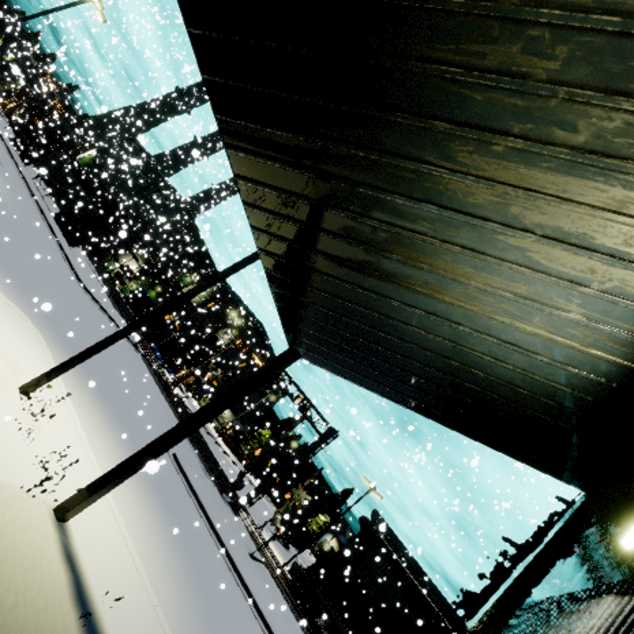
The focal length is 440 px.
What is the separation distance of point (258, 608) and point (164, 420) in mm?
13837

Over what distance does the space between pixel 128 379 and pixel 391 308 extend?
23.9 meters

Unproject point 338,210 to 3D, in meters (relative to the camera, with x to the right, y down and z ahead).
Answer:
(0.29, -1.36, 5.44)

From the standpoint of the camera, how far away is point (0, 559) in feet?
20.6

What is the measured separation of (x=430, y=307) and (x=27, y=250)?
23568 mm

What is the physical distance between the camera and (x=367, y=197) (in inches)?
197

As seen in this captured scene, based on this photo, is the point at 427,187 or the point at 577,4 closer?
the point at 577,4

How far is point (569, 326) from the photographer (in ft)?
15.8

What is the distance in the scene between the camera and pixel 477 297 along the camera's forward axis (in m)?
5.28

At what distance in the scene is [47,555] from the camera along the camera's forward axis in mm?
7341

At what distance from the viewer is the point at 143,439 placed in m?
20.5

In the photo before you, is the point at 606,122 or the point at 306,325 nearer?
the point at 606,122

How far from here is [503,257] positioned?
458 cm

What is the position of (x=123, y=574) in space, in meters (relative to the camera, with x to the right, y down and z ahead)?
(-3.90, 5.22, 9.40)

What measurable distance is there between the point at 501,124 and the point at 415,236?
1723 mm

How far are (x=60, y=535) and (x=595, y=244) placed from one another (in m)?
9.35

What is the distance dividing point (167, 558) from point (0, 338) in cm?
767

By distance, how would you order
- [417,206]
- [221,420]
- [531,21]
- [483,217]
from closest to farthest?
[531,21] < [483,217] < [417,206] < [221,420]

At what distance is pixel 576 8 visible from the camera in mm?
2684

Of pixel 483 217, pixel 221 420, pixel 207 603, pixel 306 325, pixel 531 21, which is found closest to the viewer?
pixel 531 21

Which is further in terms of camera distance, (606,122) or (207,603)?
(207,603)

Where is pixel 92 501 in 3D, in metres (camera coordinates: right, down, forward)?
(-4.13, 3.38, 8.53)

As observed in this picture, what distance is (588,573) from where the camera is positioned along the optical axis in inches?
173
